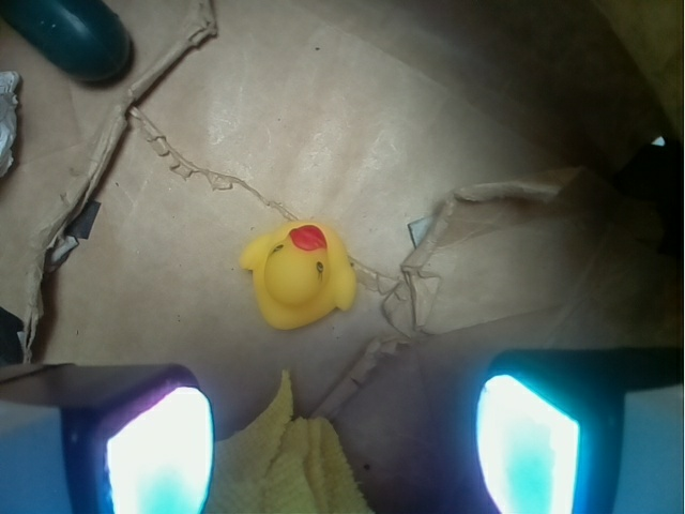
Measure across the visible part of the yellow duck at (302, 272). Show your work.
Physical span ≈ 3.0 cm
Edge pixels: (255, 294), (346, 253)
Span in the image = √((346 − 255)² + (294 − 253)²) = 100 px
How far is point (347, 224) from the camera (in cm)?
11.8
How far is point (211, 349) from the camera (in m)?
0.12
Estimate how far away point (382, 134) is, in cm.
11.7
